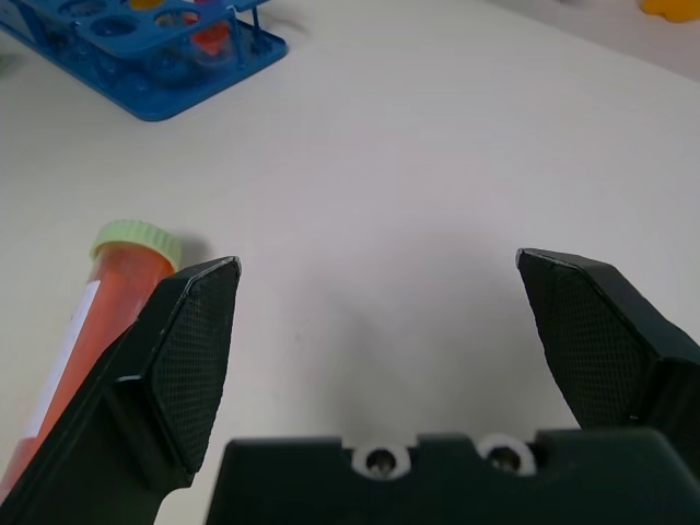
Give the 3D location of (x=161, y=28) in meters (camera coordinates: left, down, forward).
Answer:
(0.113, -0.145, 0.266)

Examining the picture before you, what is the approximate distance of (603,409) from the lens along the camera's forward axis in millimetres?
70

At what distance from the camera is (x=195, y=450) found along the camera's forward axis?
0.071 m

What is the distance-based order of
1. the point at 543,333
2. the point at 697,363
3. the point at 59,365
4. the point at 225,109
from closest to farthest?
the point at 697,363, the point at 543,333, the point at 59,365, the point at 225,109

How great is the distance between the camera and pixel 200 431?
74 mm

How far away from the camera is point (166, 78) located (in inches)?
11.26

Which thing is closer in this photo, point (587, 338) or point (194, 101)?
point (587, 338)

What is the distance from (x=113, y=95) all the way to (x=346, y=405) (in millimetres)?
244

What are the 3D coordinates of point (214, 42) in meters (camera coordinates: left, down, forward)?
(0.089, -0.152, 0.296)

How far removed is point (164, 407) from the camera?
63 millimetres

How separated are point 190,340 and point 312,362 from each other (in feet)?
0.322

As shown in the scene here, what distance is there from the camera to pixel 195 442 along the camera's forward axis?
2.82 inches

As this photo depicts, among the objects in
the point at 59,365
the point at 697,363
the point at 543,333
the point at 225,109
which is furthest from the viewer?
the point at 225,109

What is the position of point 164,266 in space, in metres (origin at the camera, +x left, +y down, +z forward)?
(0.076, 0.002, 0.183)

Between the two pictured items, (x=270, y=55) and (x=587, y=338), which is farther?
(x=270, y=55)

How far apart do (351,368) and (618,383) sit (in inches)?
4.29

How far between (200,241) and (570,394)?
16.8 cm

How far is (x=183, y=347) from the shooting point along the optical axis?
70 millimetres

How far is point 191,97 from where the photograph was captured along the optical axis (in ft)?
0.906

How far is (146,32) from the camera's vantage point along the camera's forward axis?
0.862 ft

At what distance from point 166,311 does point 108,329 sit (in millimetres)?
109

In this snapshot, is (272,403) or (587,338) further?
(272,403)

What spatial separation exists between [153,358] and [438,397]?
4.69 inches
